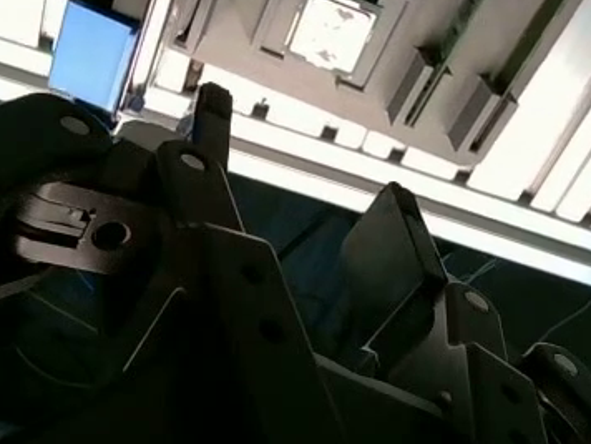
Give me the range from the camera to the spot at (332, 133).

36.7 cm

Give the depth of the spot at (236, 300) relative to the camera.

8.2 cm

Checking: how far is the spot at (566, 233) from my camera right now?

39.5 cm

